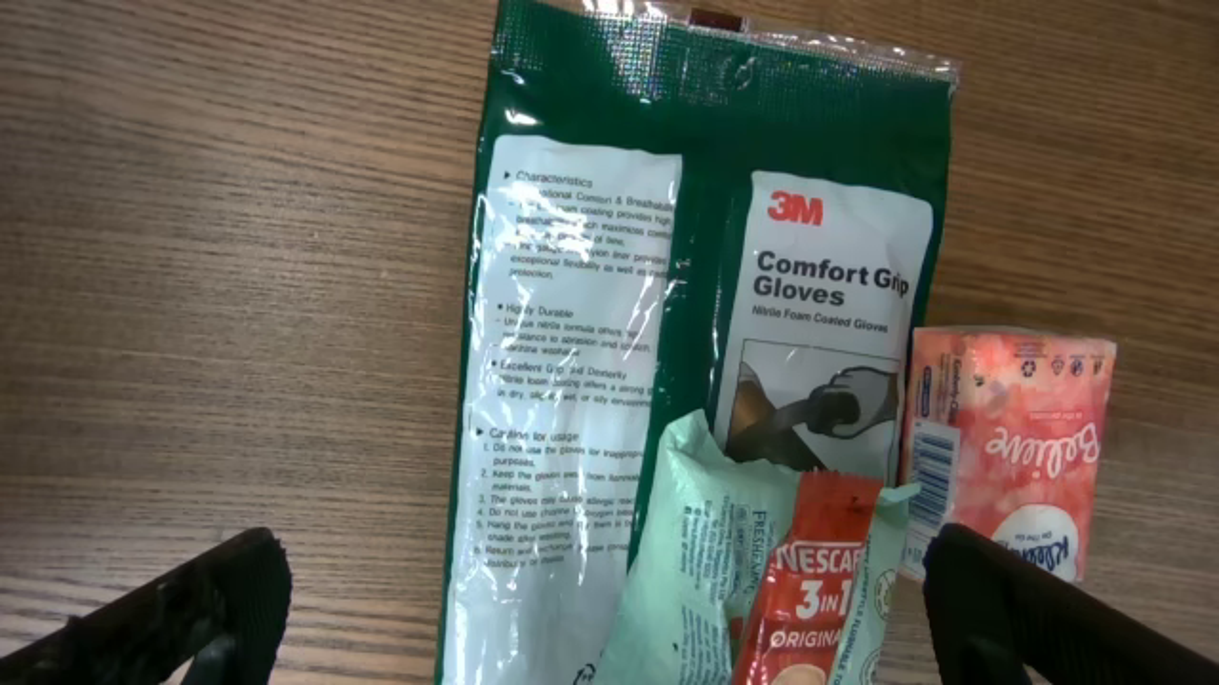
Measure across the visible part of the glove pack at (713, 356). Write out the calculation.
True span ≈ 12.4 cm
Edges: (465, 335), (901, 372)
Span in the image = √((901 - 465)² + (372 - 335)²) = 438 px
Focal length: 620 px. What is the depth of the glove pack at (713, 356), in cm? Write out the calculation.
Depth = focal length × true span / span in the image = 620 × 12.4 / 438 = 17.6 cm
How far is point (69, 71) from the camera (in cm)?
15.8
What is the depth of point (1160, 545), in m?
0.21
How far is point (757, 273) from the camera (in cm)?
17.1
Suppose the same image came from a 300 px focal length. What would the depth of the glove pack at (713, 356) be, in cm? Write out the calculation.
Depth = focal length × true span / span in the image = 300 × 12.4 / 438 = 8.5 cm
